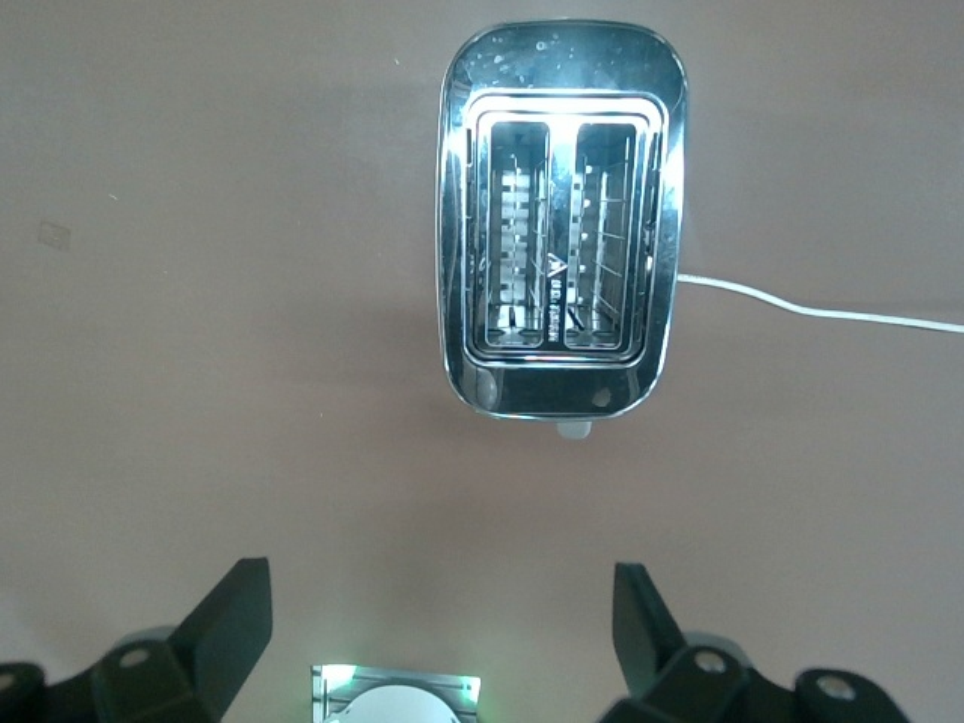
Left or right of the claw is the toaster at column 561, row 219? right
The toaster at column 561, row 219: how far in front of the fingers, along the direction the hand points in centimetres? Digits only. 22.1
In the gripper's frame, where vertically is the toaster at column 561, row 219 compared with the gripper's line of pointing in centimetres? up 12.7
